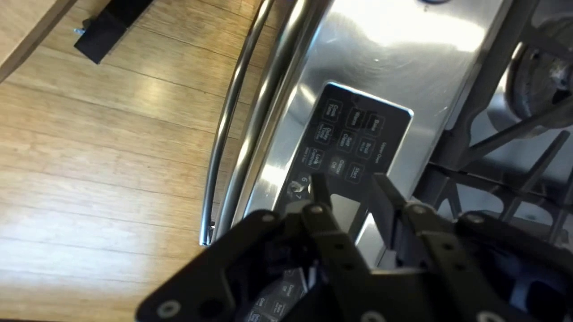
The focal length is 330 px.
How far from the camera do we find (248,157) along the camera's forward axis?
1.322ft

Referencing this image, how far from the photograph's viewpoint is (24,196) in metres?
1.124

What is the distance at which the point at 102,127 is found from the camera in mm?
1097

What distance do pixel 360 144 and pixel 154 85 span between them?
3.146ft

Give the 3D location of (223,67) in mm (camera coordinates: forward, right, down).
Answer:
(1118, -222, -321)

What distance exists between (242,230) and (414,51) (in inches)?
9.39

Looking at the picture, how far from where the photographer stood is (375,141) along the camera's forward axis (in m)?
0.309

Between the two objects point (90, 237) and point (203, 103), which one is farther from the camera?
point (90, 237)

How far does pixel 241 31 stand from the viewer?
1.089 meters

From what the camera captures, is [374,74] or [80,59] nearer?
[374,74]

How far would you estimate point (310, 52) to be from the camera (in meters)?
0.285

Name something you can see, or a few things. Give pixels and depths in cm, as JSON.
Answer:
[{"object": "panel", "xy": [347, 133], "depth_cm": 31.0}]

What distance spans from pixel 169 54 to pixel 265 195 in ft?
2.959

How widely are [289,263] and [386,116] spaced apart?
0.706ft

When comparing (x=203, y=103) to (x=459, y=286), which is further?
(x=203, y=103)

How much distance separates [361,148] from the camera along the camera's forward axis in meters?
0.313

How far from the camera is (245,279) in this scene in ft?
0.340

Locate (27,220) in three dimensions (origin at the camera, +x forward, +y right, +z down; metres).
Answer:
(1.157, -0.920, 0.205)
